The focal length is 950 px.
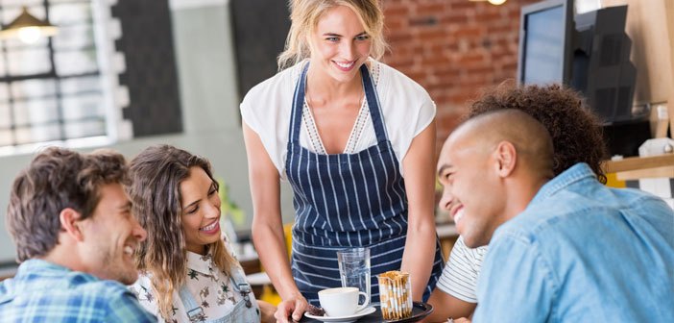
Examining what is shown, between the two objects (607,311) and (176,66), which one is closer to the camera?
(607,311)

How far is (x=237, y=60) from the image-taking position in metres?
7.07

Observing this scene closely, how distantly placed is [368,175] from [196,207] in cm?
41

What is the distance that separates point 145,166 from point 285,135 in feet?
1.12

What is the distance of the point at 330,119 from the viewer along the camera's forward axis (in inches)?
89.4

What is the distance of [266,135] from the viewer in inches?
89.3

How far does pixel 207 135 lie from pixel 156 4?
1030 mm

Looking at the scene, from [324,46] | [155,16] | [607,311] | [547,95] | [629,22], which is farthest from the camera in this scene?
[155,16]

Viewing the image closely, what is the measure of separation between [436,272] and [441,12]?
448 centimetres

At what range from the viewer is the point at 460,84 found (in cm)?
662

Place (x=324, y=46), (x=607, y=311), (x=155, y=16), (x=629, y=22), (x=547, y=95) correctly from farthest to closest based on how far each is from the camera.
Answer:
(x=155, y=16) → (x=629, y=22) → (x=324, y=46) → (x=547, y=95) → (x=607, y=311)

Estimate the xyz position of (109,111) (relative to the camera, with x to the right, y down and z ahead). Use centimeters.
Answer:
(-172, -37, 721)

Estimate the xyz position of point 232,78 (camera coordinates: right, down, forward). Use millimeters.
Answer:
(-774, -617, 7074)

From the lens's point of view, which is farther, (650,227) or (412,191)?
(412,191)

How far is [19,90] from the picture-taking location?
7262mm

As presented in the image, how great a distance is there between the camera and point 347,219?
90.0 inches

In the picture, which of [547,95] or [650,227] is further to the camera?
[547,95]

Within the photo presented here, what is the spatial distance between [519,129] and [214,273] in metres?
0.99

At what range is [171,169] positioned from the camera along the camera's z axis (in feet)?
6.97

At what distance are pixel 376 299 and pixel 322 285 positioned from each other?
0.15m

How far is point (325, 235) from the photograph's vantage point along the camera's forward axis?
230 cm

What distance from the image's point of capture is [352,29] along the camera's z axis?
214 cm

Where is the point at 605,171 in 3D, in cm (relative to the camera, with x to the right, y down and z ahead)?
(56, 2, 197)
